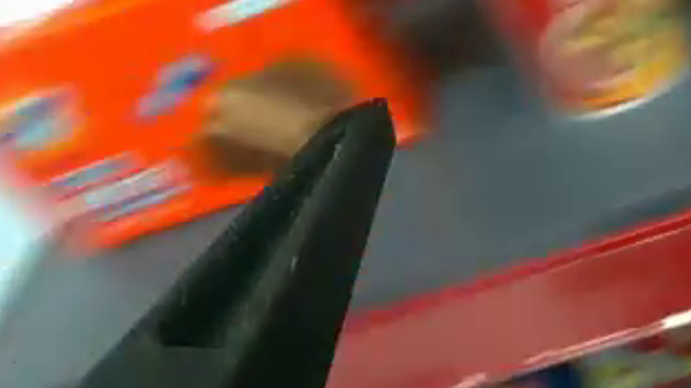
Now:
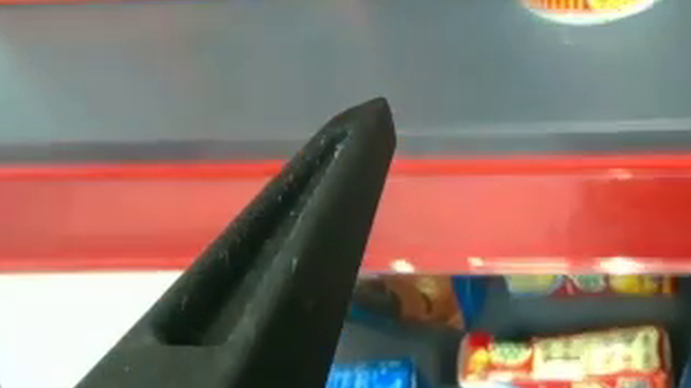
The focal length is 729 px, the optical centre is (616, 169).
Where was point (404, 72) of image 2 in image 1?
[478, 198]
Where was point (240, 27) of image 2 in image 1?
hidden
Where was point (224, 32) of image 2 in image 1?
hidden
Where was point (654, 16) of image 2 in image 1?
[679, 88]
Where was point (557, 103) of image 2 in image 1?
[615, 185]
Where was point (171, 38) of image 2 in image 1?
hidden
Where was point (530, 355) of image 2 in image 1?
out of view
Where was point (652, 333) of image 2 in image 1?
out of view
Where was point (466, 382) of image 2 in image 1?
out of view
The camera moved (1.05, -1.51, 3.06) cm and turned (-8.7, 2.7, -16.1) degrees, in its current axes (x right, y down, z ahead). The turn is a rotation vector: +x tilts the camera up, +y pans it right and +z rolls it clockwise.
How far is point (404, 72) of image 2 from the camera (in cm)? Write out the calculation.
Same point in image 1: (478, 198)
Lens distortion: small
Corrected for the turn = (478, 198) rotated by (8.7, -2.7, 16.1) degrees = (454, 43)
Disparity in x = 454 - 404 = 50 px
Pixels from centre = 454 - 616 = -162 px
Depth = (focal length * move right - pixels from centre * move ahead) / disparity = (729 * 1.05 - (-162) * 3.06) / 50 = (765.45 - (-495.72)) / 50 = 1261.17 / 50 = 25.2 cm
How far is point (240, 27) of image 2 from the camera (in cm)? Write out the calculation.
Same point in image 1: hidden, so can't triangulate
Estimated depth ~ 27.3 cm
